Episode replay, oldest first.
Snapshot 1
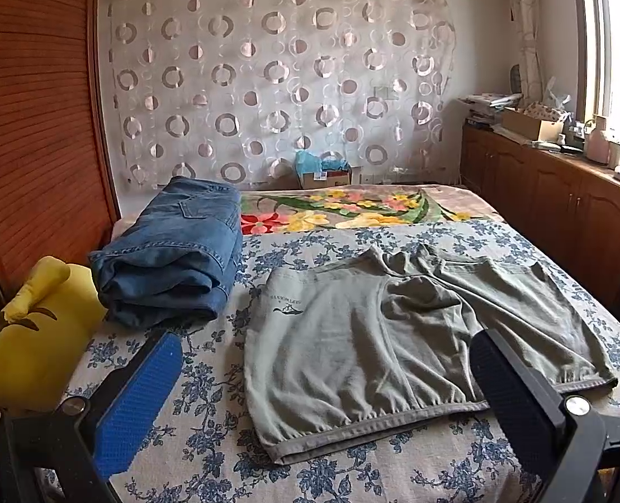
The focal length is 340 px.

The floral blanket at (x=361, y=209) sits 1302mm from the camera.
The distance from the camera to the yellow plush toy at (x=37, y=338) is 411mm.
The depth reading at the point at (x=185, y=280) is 346mm.
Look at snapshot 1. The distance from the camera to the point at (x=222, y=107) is 1879mm.
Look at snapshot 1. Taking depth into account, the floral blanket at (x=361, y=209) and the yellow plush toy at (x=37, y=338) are 1133mm apart.
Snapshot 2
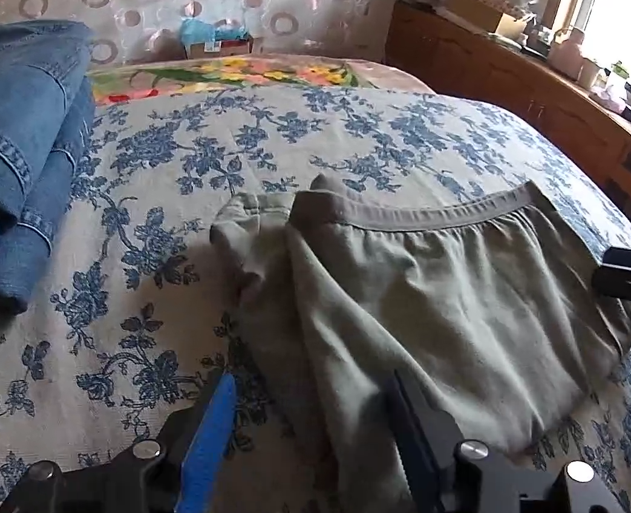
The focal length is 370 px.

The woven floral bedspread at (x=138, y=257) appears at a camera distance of 165mm.
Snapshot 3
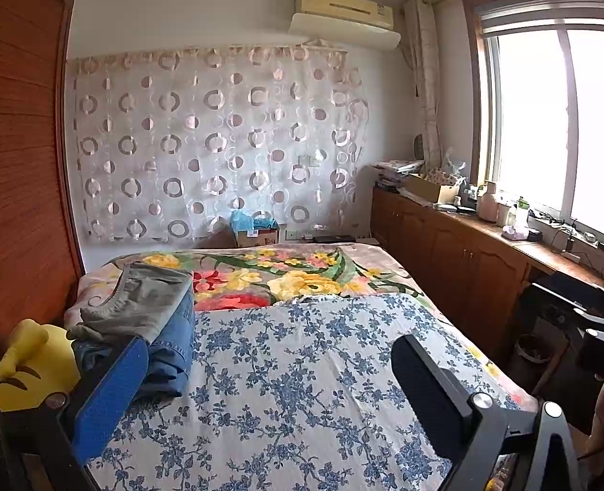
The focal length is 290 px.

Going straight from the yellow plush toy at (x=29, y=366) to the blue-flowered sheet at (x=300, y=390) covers 548mm.
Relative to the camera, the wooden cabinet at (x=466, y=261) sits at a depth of 1476mm.
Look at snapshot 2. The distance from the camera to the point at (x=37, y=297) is 138mm.
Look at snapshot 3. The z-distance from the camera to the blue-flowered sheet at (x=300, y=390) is 378mm.
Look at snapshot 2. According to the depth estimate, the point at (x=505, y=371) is 130mm from the camera.
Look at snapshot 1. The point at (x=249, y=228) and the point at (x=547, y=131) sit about 1564mm from each other.
